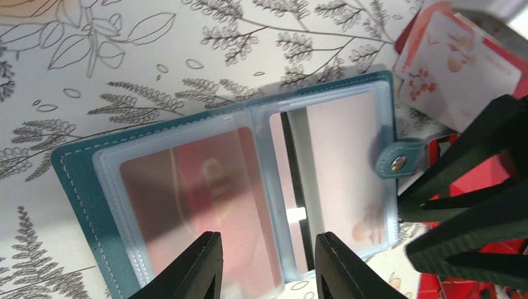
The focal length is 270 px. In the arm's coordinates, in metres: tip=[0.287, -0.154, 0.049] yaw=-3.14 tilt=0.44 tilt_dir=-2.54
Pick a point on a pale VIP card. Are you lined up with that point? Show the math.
Pale VIP card: pixel (459, 74)
Spot straight below the gripper: (241, 206)
Offset right in the picture ≈ 0.140 m
Offset up in the picture ≈ 0.063 m
Picture right, in the arm's axes = (cos(yaw), sin(yaw)) = (cos(-3.14), sin(-3.14)) = (-1.000, -0.002)
Picture up, in the arm's axes = (-sin(yaw), cos(yaw)) = (0.002, -1.000)
Move = offset right × picture right + offset up × picture up = 0.140 × (-1.000, -0.002) + 0.063 × (0.002, -1.000) = (-0.140, -0.063) m
Goal = tip + move = (0.287, -0.154) + (-0.140, -0.063) = (0.147, -0.217) m
Distance to move = √((-0.140)² + (-0.063)²) = 0.154 m
Lined up (within 0.02 m)? 0.154 ≥ 0.02, so no
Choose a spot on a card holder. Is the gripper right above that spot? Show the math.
Card holder: pixel (253, 170)
Spot straight below the gripper: (241, 206)
Offset right in the picture ≈ 0.007 m
Offset up in the picture ≈ 0.017 m
Picture right, in the arm's axes = (cos(yaw), sin(yaw)) = (cos(-3.14), sin(-3.14)) = (-1.000, -0.002)
Picture up, in the arm's axes = (-sin(yaw), cos(yaw)) = (0.002, -1.000)
Move = offset right × picture right + offset up × picture up = 0.007 × (-1.000, -0.002) + 0.017 × (0.002, -1.000) = (-0.007, -0.017) m
Goal = tip + move = (0.287, -0.154) + (-0.007, -0.017) = (0.280, -0.171) m
Distance to move = √((-0.007)² + (-0.017)²) = 0.018 m
Lined up (within 0.02 m)? 0.018 < 0.02, so yes
